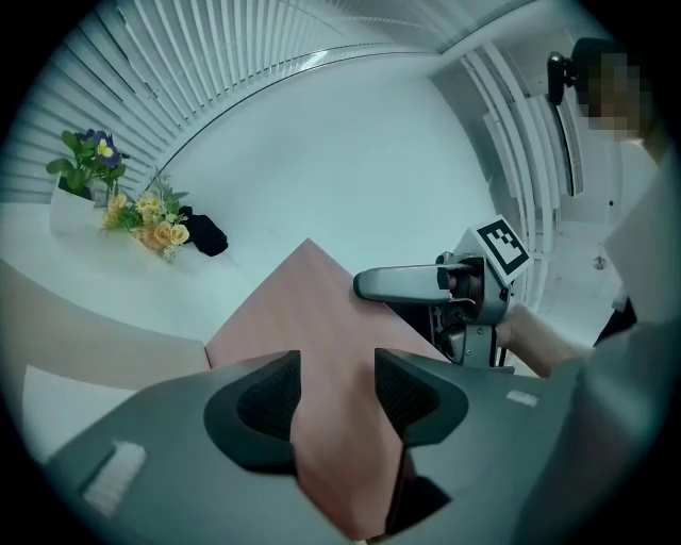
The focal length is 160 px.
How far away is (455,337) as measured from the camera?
0.126 meters

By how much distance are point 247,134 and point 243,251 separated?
0.469 meters

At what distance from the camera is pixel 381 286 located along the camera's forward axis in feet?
0.416

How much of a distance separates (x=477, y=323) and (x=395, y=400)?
0.109 m

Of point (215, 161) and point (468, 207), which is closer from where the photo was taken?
point (215, 161)

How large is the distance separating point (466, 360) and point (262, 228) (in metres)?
0.696

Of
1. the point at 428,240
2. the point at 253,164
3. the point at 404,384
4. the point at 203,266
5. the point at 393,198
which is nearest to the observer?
the point at 404,384

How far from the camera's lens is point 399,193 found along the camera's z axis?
78.4 cm

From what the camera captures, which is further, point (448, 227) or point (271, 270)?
point (448, 227)

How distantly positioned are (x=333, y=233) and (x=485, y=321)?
648 mm

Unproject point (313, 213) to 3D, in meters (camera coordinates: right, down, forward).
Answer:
(-0.118, -0.239, 0.656)

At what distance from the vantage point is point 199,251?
0.408 metres

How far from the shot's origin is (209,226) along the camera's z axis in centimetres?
46.5

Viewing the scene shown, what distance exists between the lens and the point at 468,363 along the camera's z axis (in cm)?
11.7

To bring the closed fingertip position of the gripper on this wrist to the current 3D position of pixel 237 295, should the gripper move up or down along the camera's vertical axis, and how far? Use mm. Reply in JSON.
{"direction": "down", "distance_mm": 46}

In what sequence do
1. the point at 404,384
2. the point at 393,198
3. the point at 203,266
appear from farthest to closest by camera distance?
the point at 393,198 → the point at 203,266 → the point at 404,384

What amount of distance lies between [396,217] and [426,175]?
1.234 ft

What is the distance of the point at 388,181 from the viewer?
749 mm

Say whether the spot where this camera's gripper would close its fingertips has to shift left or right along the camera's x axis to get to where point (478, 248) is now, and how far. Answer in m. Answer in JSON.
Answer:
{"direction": "right", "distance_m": 0.121}

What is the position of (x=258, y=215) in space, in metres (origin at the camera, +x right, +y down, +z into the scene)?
(-0.331, -0.215, 0.581)

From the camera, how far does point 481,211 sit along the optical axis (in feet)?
3.684

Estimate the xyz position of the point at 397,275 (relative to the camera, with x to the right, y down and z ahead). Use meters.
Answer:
(0.046, 0.005, 0.127)

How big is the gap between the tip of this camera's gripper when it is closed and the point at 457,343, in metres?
0.105

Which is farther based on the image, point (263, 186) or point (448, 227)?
point (448, 227)

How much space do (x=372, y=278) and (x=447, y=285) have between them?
0.064 metres

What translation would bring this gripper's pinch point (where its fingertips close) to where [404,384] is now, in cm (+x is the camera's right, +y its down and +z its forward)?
(2.3, 0.3, -4.5)

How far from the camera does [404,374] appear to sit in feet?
0.216
